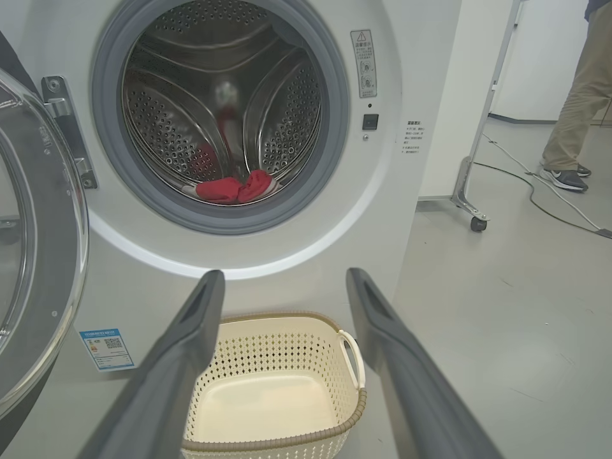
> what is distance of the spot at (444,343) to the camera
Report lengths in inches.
I'd estimate 29.1 inches.
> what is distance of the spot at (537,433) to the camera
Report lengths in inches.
I'd estimate 23.3 inches.
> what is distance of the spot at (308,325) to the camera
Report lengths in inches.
I'd estimate 20.4 inches.
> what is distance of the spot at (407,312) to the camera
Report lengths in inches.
I'd estimate 31.6 inches.
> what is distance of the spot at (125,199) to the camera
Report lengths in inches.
I'd estimate 15.6 inches.
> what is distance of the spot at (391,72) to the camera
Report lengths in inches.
I'd estimate 15.1 inches.
